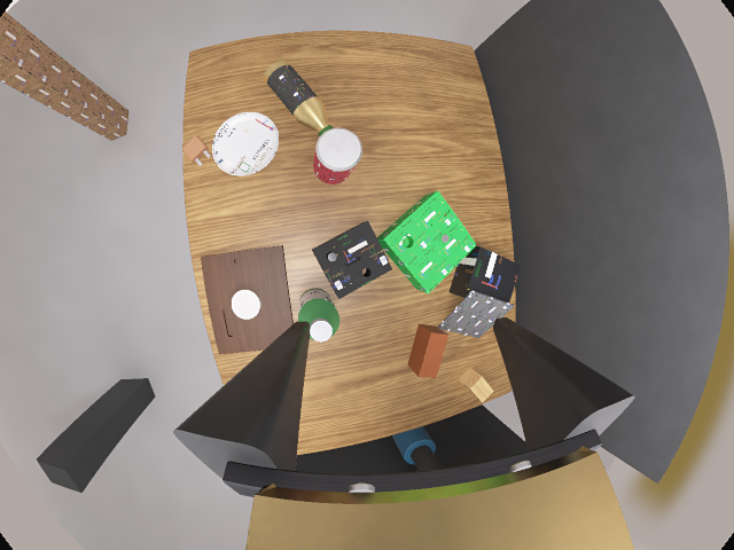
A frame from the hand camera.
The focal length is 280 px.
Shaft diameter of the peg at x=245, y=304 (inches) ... 2 inches
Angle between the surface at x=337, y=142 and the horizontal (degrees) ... 0 degrees
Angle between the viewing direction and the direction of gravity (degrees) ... 14 degrees
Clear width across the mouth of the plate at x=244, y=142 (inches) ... 5 inches
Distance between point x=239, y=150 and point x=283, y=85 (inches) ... 6 inches
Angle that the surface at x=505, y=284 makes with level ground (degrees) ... 0 degrees
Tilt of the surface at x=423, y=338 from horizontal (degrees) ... 89 degrees
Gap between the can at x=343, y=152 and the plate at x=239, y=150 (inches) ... 3 inches
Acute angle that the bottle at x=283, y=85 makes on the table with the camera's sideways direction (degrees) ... 53 degrees
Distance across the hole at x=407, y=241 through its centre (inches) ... 1 inch
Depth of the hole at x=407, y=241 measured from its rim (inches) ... 1 inch
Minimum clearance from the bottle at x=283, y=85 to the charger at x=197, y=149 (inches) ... 7 inches
